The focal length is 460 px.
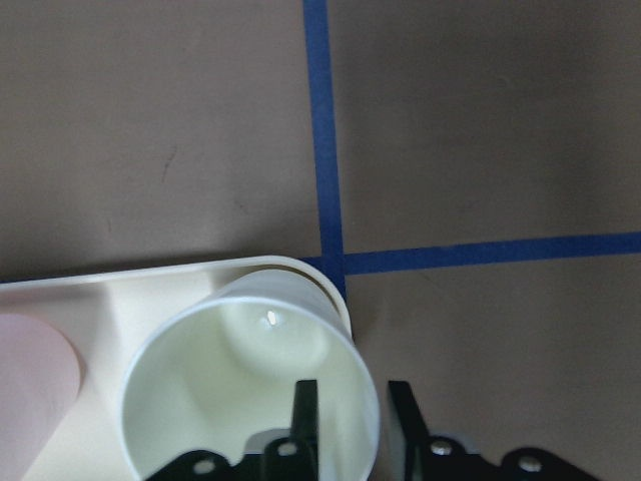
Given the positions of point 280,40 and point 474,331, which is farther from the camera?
point 474,331

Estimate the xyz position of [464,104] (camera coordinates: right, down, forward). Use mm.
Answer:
(61, -60, 202)

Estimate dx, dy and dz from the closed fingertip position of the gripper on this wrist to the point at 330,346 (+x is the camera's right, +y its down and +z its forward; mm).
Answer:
(-9, -9, 55)

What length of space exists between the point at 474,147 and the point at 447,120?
17 mm

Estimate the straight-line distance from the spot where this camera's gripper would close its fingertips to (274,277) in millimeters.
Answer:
63

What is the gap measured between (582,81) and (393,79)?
0.269 feet

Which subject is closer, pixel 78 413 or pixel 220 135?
pixel 220 135

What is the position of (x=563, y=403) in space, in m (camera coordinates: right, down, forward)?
(0.118, 0.079, 0.228)

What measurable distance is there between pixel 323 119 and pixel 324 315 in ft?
0.298

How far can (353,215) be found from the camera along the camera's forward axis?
0.210 m

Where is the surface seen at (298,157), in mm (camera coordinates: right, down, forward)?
(-11, -37, 205)

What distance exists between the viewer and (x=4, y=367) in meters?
0.169

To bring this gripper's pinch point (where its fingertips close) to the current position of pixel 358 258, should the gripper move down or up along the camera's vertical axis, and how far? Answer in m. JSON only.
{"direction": "up", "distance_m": 0.050}

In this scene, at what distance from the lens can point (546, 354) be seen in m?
0.223

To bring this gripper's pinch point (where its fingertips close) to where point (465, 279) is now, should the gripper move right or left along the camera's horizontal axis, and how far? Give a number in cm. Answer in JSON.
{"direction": "right", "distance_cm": 5.4}

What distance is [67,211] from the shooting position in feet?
0.681

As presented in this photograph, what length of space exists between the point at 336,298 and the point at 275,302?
62 mm

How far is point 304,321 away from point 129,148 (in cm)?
11.0

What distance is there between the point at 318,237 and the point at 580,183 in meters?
0.120

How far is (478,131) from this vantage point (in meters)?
0.204

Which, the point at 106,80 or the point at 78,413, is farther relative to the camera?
the point at 78,413

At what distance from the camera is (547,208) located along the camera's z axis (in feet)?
0.690

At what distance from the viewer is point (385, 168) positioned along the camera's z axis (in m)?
0.206

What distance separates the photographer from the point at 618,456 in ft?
0.765

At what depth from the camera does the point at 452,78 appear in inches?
7.86
